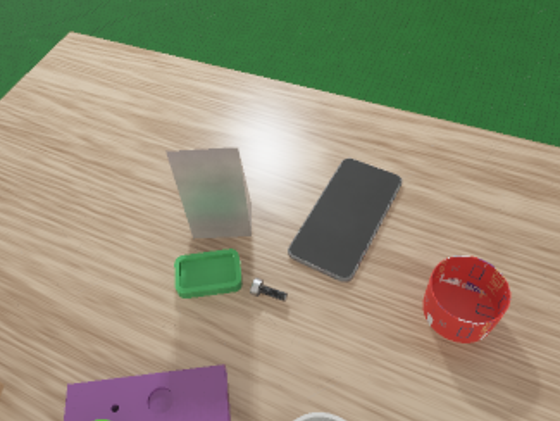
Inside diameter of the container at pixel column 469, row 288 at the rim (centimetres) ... 6.8 cm
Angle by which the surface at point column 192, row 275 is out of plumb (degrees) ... 90°
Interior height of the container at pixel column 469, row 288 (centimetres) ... 4.4 cm
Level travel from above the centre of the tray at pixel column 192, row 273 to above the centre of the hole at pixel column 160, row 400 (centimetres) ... 14.1 cm
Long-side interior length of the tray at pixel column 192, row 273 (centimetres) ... 6.1 cm
